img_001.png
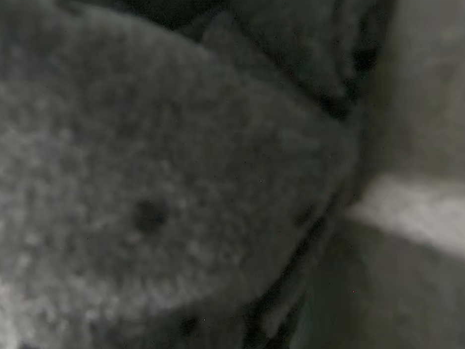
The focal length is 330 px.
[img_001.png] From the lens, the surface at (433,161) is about five centimetres away.
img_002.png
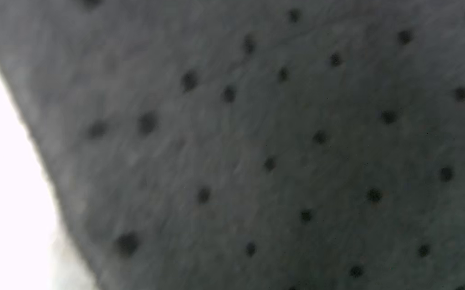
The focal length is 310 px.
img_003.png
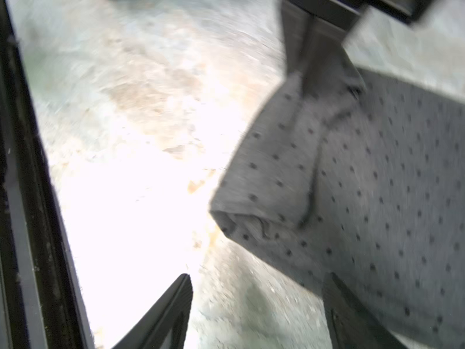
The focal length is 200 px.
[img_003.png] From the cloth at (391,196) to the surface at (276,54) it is twenty centimetres.
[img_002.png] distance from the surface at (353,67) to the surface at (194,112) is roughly five centimetres
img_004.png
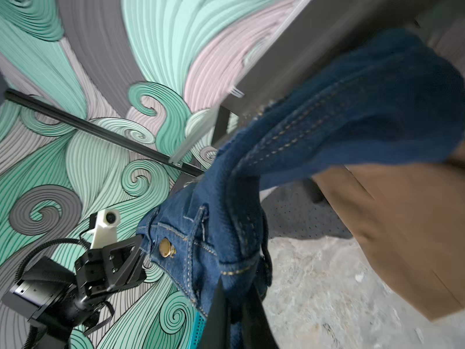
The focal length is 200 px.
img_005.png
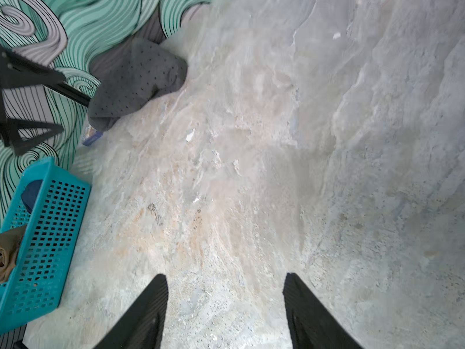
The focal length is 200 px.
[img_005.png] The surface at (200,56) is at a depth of thirty-nine centimetres.
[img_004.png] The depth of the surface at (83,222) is sixty-eight centimetres.
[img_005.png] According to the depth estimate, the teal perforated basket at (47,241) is thirty-nine centimetres from the camera.
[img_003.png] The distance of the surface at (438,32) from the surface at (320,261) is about forty-one centimetres.
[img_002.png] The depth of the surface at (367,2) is ten centimetres.
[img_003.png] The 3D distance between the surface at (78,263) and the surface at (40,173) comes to eight centimetres.
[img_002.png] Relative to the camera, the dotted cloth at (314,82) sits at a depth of nine centimetres.
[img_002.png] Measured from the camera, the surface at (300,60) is nine centimetres away.
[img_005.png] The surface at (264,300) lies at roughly twenty centimetres from the camera.
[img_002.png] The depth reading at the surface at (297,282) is nine centimetres.
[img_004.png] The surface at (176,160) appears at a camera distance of eighty-one centimetres.
